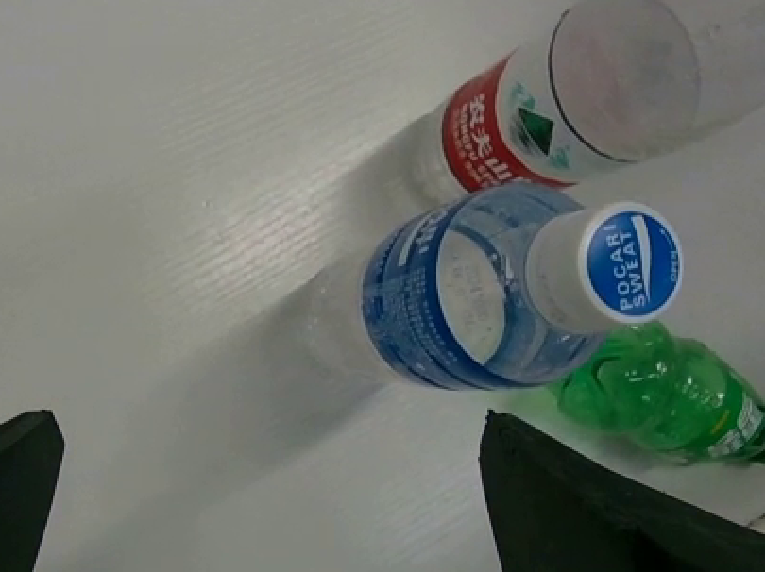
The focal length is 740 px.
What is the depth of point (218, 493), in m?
0.35
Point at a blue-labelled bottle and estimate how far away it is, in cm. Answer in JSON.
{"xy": [459, 291], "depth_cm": 20.7}
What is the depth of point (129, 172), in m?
0.35
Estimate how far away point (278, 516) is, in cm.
35.8
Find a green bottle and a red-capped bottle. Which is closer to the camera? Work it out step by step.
Green bottle: at (667, 395), depth ≈ 34.1 cm
Red-capped bottle: at (573, 93), depth ≈ 25.5 cm
Comparison: 25.5 < 34.1
Closer to the camera: red-capped bottle
